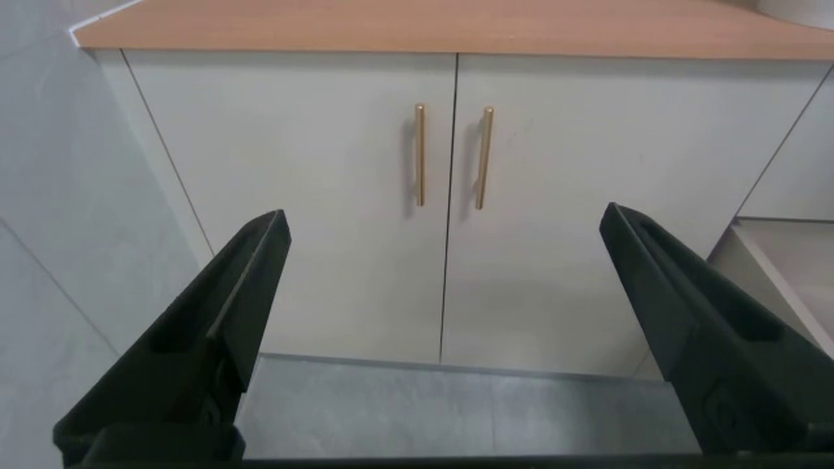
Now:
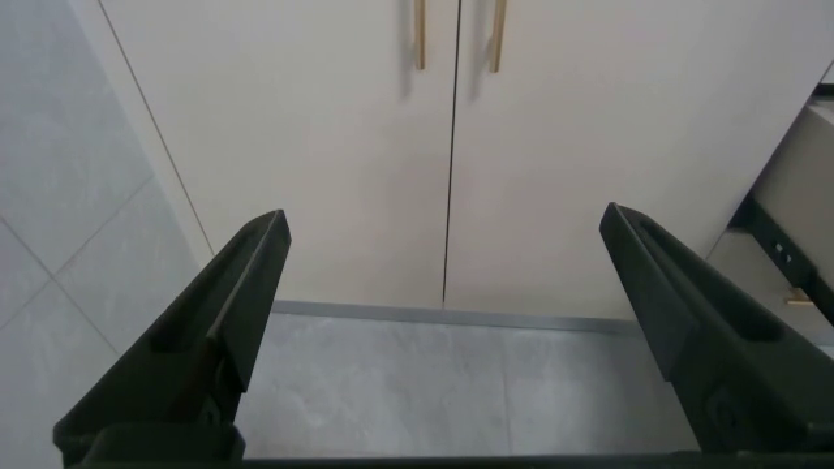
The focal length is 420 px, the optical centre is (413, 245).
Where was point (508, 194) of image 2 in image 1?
[493, 283]
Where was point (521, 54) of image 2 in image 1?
[501, 190]
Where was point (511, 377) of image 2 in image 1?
[499, 420]
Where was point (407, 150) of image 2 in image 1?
[409, 251]
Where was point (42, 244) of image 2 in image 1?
[120, 346]
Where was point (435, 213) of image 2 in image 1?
[433, 295]
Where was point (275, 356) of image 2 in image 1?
[294, 401]
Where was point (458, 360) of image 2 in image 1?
[453, 404]
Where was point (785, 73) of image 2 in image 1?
[710, 206]
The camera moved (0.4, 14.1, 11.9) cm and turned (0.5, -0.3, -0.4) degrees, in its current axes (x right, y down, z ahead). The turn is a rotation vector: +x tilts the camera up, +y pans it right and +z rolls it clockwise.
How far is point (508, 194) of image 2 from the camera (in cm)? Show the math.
In image 1: (493, 283)
Lens distortion: small
With the camera's turn undone = (493, 283) rotated by (-0.5, 0.3, 0.4) degrees = (495, 287)
Disparity in y = 287 - 194 = 93 px
Pixels from centre = 287 - 245 = 42 px
Depth = (focal length * move down - pixels from centre * move ahead) / disparity = (420 * 14.1 - 42 * 11.9) / 93 = (5922 - 499.8) / 93 = 5422.2 / 93 = 58.3 cm
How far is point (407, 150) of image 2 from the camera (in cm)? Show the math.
In image 1: (409, 251)
Lens distortion: small
With the camera's turn undone = (409, 251) rotated by (-0.5, 0.3, 0.4) degrees = (411, 255)
Disparity in y = 255 - 150 = 105 px
Pixels from centre = 255 - 245 = 10 px
Depth = (focal length * move down - pixels from centre * move ahead) / disparity = (420 * 14.1 - 10 * 11.9) / 105 = (5922 - 119) / 105 = 5803 / 105 = 55.3 cm
